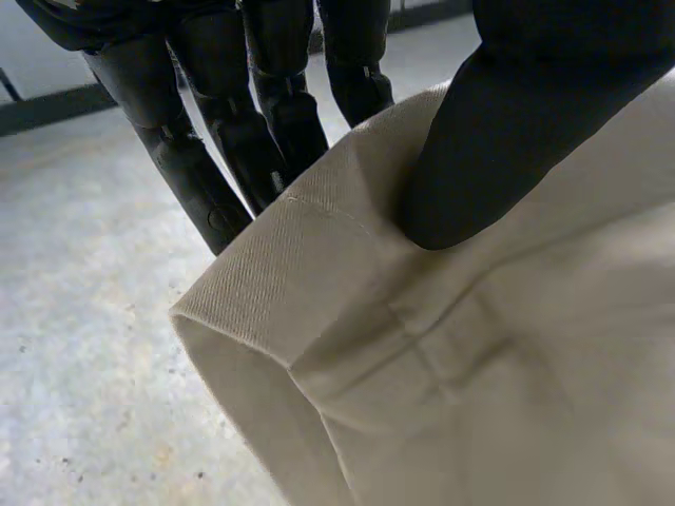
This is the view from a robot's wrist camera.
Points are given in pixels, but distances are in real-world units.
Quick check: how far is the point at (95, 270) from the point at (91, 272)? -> 0.8 centimeters
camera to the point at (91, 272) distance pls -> 76.6 centimeters
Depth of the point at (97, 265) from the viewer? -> 77.8 centimeters
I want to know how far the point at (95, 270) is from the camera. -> 77.0 centimeters
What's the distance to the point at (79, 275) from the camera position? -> 76.3 centimeters
